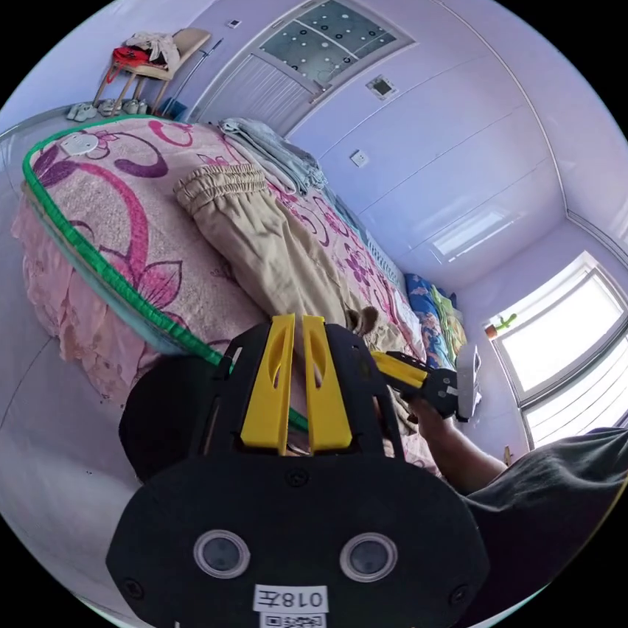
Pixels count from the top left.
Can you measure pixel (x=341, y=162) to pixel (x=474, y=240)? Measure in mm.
1537
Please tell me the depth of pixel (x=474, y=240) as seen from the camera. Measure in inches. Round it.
67
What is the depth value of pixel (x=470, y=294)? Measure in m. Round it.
1.95
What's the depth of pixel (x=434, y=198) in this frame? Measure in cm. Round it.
156
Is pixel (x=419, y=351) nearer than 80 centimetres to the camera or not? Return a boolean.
False
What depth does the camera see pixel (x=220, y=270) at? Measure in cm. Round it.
27
